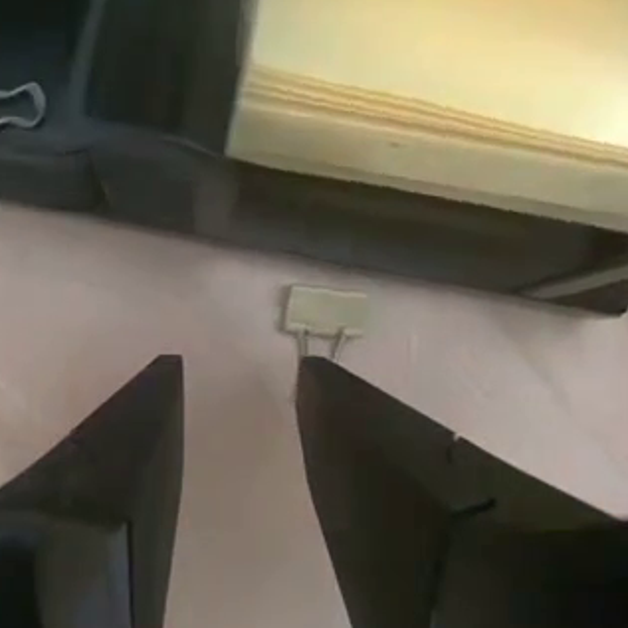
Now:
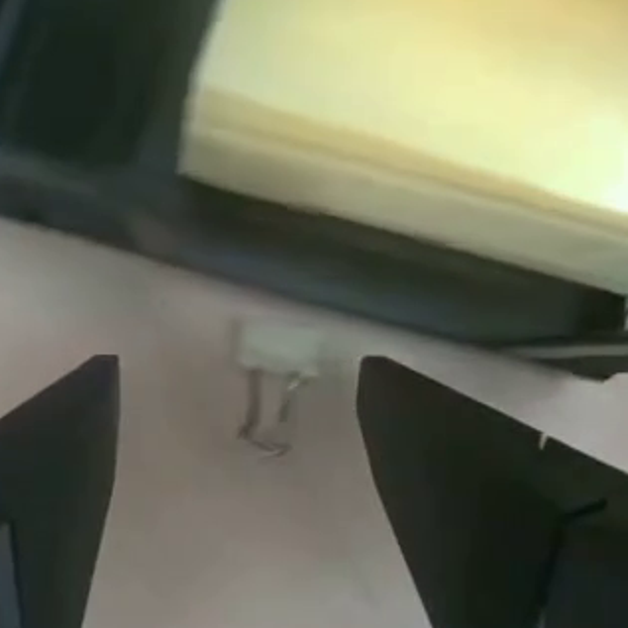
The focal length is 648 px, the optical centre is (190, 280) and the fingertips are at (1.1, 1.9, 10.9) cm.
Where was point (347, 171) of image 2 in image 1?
[379, 134]
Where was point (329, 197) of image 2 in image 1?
[364, 162]
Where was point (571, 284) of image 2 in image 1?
[582, 227]
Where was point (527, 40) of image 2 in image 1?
[522, 11]
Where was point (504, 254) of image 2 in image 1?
[520, 203]
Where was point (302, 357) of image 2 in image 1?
[345, 319]
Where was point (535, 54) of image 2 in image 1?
[531, 22]
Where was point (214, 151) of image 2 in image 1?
[260, 127]
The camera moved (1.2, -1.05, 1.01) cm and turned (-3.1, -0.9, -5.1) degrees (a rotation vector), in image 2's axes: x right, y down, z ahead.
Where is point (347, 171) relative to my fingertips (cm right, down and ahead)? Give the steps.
In image 1: (379, 134)
Lens distortion: small
Corrected for the turn = (379, 134) rotated by (3.1, 0.9, 5.1) degrees = (407, 114)
Shift in x = 407 - 347 = 60 px
Pixels from centre = 407 - 190 = 217 px
Depth = (focal length · move right - pixels from centre · move ahead) / shift = (648 · 1.2 - 217 · 1.01) / 60 = (777.6 - 219.17) / 60 = 558.43 / 60 = 9.3 cm
Right of the camera = (x - centre x) · depth / focal length = (347 - 190) · 9.3 / 648 = 2.3 cm
Down from the camera = (y - centre y) · depth / focal length = (171 - 280) · 9.3 / 648 = -1.6 cm
From the fingertips = (right, down, depth) - fingertips = (2.3, -1.6, 9.3) - (1.1, 1.9, 10.9) = (1.2, -3.5, -1.6) cm
Between the fingers? no
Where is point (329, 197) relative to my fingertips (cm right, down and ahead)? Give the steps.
In image 1: (364, 162)
Lens distortion: small
Corrected for the turn = (364, 162) rotated by (3.1, 0.9, 5.1) degrees = (388, 142)
Shift in x = 388 - 329 = 59 px
Pixels from centre = 388 - 190 = 198 px
Depth = (focal length · move right - pixels from centre · move ahead) / shift = (648 · 1.2 - 198 · 1.01) / 59 = (777.6 - 199.98) / 59 = 577.62 / 59 = 9.8 cm
Right of the camera = (x - centre x) · depth / focal length = (329 - 190) · 9.8 / 648 = 2.1 cm
Down from the camera = (y - centre y) · depth / focal length = (197 - 280) · 9.8 / 648 = -1.3 cm
From the fingertips = (right, down, depth) - fingertips = (2.1, -1.3, 9.8) - (1.1, 1.9, 10.9) = (1.0, -3.2, -1.1) cm
Between the fingers? no
